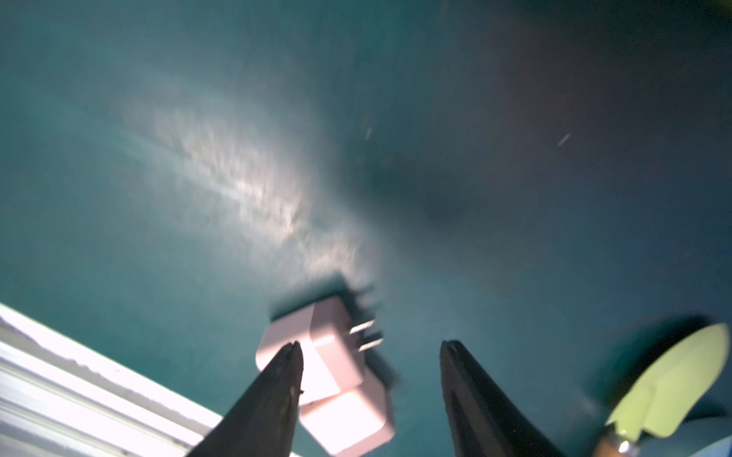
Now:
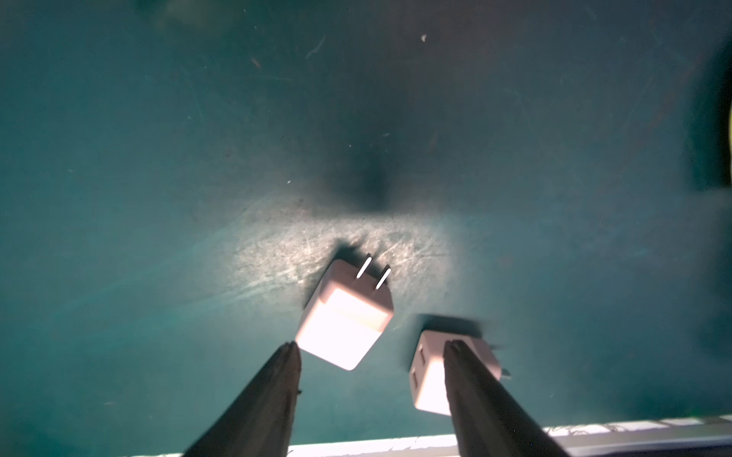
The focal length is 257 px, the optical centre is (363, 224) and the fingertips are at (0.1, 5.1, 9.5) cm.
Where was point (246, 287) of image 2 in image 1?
[231, 182]
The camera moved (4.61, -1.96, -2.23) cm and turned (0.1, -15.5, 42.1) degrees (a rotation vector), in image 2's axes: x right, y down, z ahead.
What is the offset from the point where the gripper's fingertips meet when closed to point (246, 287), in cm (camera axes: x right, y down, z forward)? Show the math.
Match in image 1: (231, 182)
Lens distortion: small
Corrected for the turn = (231, 182) rotated by (-0.1, 15.5, -42.1) degrees = (310, 253)
Disparity in x = 310 - 246 = 64 px
Pixels from centre = 310 - 363 = -53 px
Depth = (focal length * move right - pixels from centre * move ahead) / disparity = (257 * 4.61 - (-53) * (-2.23)) / 64 = (1184.77 - 118.19) / 64 = 1066.58 / 64 = 16.7 cm
Right of the camera ~ -7.6 cm
Down from the camera ~ 3.8 cm
Offset = (right, down, depth) - fingertips = (-7.6, 3.8, 16.7) - (0.1, 5.1, 9.5) = (-7.7, -1.3, 7.2) cm
Between the fingers? no
